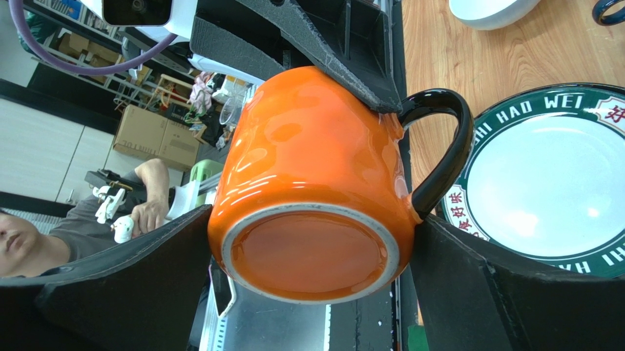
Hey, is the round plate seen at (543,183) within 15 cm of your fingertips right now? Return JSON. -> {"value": false}
